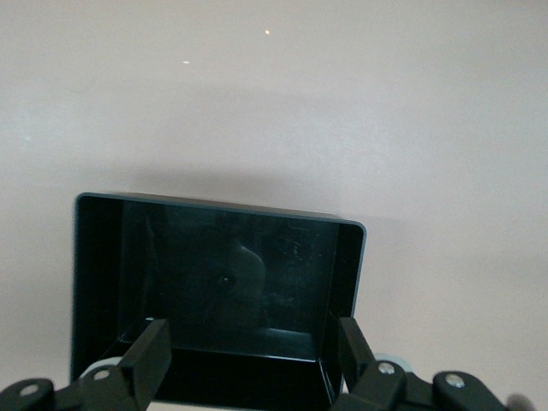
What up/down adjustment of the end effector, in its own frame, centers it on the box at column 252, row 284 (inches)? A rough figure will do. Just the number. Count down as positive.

3

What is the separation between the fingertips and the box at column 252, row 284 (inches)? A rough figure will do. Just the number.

12

